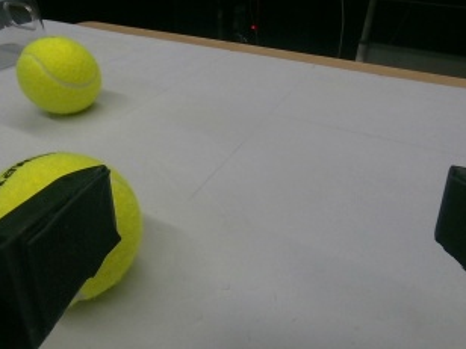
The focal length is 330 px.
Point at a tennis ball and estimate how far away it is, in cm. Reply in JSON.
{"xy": [58, 67], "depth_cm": 26.2}
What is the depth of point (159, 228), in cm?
18.8
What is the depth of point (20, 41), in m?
0.394
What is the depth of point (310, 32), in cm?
163.5
